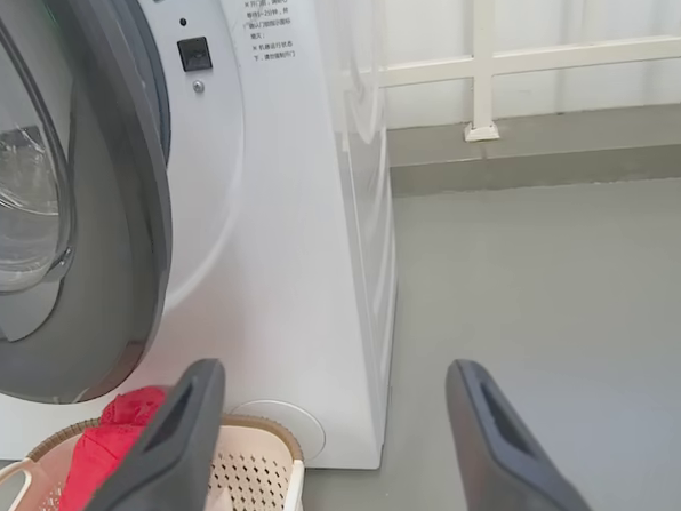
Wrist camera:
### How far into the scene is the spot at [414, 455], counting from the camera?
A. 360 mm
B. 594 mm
B

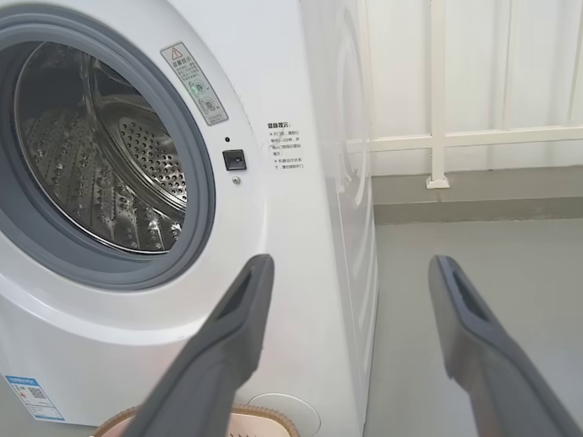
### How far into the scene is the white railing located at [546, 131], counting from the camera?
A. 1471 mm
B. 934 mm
B

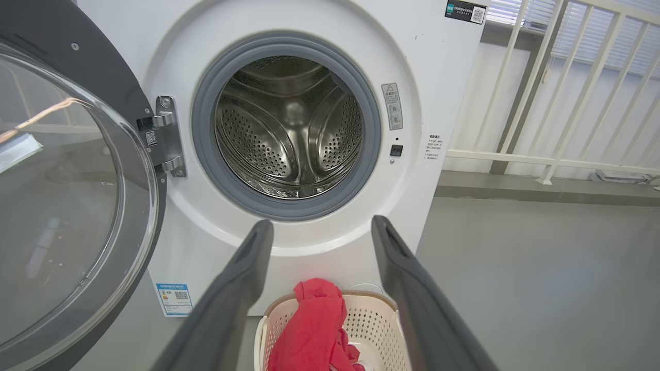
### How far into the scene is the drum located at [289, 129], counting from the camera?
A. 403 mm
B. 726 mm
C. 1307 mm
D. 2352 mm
B

